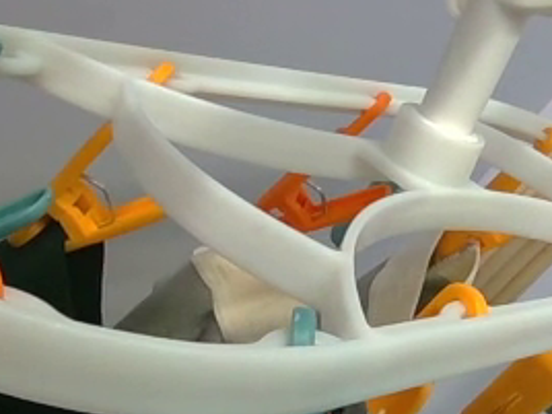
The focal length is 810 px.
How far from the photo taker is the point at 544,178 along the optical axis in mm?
239

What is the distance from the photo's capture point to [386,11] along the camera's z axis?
1.940 ft

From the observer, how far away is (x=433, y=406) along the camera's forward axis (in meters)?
0.97

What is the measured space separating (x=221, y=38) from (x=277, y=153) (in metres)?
0.33

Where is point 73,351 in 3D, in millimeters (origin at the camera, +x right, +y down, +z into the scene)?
(-27, 19, 108)

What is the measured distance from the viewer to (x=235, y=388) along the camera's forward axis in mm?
114

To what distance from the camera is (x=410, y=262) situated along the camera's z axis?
194 millimetres

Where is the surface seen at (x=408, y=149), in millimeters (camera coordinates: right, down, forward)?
(34, -14, 205)

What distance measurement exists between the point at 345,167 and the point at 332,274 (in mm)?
67

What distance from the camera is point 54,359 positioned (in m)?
0.11

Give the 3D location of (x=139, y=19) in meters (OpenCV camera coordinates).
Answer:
(-0.076, -0.104, 0.477)

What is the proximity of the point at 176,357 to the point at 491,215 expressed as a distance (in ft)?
0.38

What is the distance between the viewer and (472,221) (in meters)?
0.20

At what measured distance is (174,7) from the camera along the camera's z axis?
0.48 meters

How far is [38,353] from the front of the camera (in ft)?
0.35
